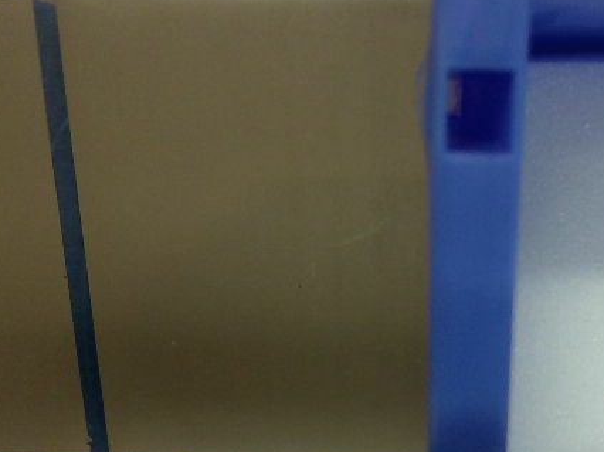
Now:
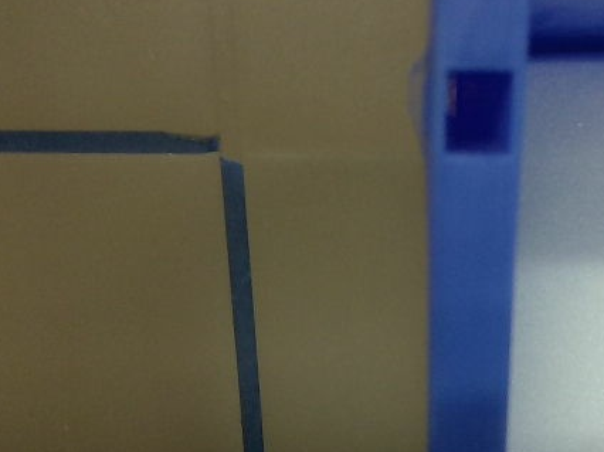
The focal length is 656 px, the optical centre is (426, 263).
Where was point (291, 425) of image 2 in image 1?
[118, 279]
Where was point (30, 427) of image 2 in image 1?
out of view
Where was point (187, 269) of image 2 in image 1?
[5, 114]
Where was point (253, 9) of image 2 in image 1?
out of view
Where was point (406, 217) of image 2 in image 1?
[222, 59]
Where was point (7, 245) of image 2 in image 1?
out of view
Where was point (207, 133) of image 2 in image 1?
out of view
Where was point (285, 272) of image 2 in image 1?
[104, 117]
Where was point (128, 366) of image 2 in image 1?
out of view
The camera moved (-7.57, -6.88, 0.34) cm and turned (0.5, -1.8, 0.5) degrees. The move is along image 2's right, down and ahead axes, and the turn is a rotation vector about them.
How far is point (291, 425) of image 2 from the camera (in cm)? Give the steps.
Same point in image 1: (118, 279)
Lens distortion: small
Without the rotation = (118, 279) rotated by (-0.5, 1.8, -0.5) degrees = (143, 287)
Disparity in x = 143 − 291 = -148 px
Pixels from centre = 143 − 426 = -283 px
Depth = (focal length × move right − pixels from centre × move ahead) ÷ disparity = (656 × (-7.57) − (-283) × 0.34) ÷ (-148) = (-4965.92 − (-96.22)) ÷ (-148) = -4869.7 ÷ (-148) = 32.9 cm
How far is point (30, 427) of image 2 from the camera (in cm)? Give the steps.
Same point in image 1: out of view, so can't triangulate
Depth ≈ 33.2 cm
